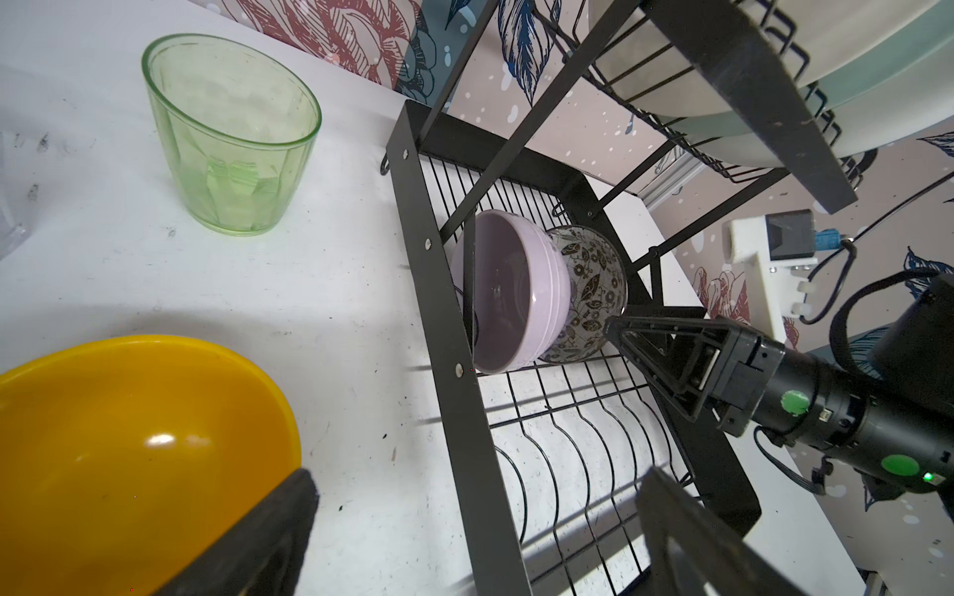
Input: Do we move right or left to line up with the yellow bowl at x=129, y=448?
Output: It's left for the yellow bowl at x=129, y=448.
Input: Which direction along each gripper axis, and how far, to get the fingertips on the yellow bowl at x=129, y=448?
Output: Move 16.0 cm to the left, 4.5 cm down and 5.0 cm forward.
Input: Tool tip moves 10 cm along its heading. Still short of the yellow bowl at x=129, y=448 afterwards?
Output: No
